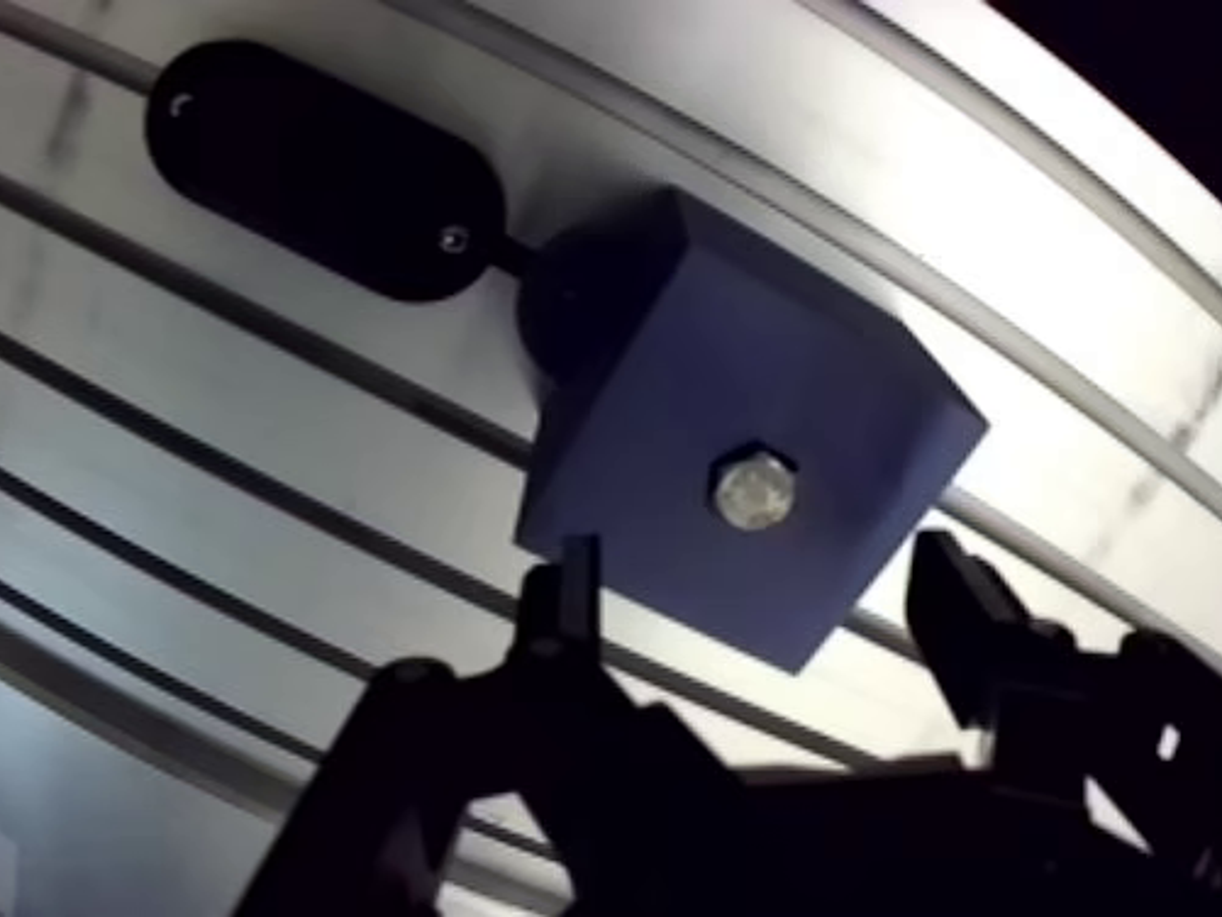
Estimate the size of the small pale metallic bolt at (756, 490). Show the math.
Actual span ≈ 1.7 cm
Endpoints: (713, 490), (793, 490)
Span in the image = 793 - 713 = 80 px
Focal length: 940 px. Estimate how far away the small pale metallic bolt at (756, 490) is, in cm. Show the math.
Depth = focal length × actual span / span in the image = 940 × 1.7 / 80 = 20.0 cm
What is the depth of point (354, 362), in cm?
26.3
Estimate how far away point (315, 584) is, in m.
0.292
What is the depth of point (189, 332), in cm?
25.5
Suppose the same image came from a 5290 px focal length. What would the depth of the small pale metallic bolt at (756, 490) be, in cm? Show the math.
Depth = focal length × actual span / span in the image = 5290 × 1.7 / 80 = 112.4 cm
